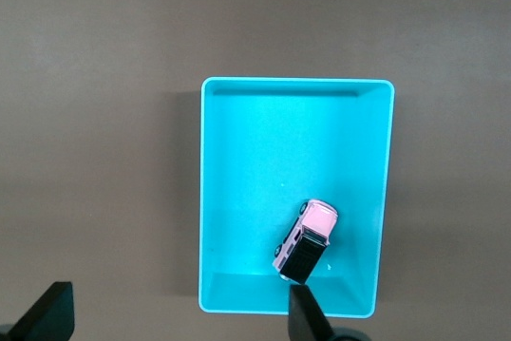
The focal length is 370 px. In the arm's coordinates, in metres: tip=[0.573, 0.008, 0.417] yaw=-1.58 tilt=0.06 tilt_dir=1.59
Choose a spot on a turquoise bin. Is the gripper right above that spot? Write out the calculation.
Turquoise bin: pixel (286, 142)
Going straight down, the gripper lands at: (216, 165)
Offset right in the image ≈ 0.108 m
Offset up in the image ≈ 0.035 m
Image right, in the arm's axes = (cos(yaw), sin(yaw)) = (cos(-1.58), sin(-1.58)) = (-0.009, -1.000)
Image up, in the arm's axes = (-sin(yaw), cos(yaw)) = (1.000, -0.009)
Move = offset right · image right + offset up · image up = 0.108 · (-0.009, -1.000) + 0.035 · (1.000, -0.009) = (0.034, -0.108) m
Goal = tip + move = (0.573, 0.008) + (0.034, -0.108) = (0.607, -0.100) m
Distance to move = √(0.034² + (-0.108)²) = 0.113 m
Lined up (within 0.02 m)? 0.113 ≥ 0.02, so no
